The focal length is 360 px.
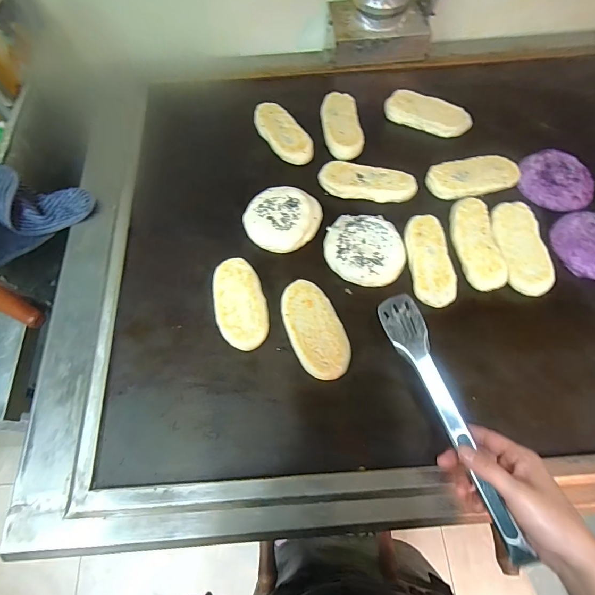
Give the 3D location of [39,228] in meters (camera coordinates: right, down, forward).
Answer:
(-0.424, -0.113, 0.573)

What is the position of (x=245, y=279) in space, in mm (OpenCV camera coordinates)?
(-78, -27, 526)

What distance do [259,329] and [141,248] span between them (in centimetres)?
25.3

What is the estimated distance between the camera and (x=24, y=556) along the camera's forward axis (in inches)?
16.30

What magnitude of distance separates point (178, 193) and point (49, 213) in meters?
0.21

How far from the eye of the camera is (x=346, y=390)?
1.580ft

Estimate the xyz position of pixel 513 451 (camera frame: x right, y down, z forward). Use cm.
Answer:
(21.2, 15.1, 36.0)

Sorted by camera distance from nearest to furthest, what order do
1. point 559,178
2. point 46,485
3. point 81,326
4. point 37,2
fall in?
point 46,485
point 81,326
point 559,178
point 37,2

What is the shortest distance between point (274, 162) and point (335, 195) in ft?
0.42

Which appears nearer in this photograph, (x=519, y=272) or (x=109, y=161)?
(x=519, y=272)

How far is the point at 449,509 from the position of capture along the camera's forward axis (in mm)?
440

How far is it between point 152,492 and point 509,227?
625 mm

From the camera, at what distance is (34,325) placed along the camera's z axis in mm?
583

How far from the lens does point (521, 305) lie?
53.4cm

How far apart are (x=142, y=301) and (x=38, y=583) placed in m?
1.31

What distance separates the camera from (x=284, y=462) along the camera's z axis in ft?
1.47

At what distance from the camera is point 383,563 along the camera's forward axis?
0.58 meters

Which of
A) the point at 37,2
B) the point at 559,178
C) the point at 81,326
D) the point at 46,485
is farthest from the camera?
the point at 37,2

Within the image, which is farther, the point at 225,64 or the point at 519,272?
the point at 225,64

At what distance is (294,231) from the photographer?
0.56 m

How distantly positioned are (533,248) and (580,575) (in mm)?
407

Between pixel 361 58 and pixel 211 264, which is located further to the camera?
pixel 361 58

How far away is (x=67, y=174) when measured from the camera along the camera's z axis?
75.2 cm
